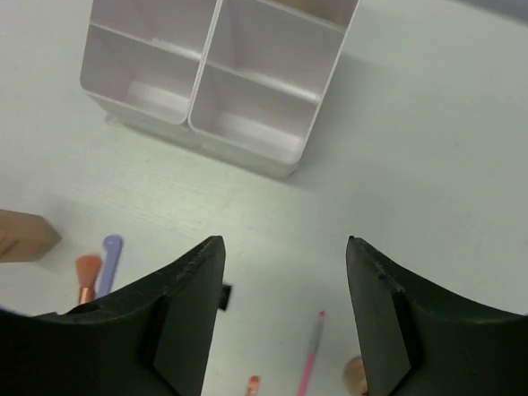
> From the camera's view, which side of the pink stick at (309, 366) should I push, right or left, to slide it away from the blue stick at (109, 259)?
left
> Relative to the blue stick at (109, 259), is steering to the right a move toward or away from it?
away from
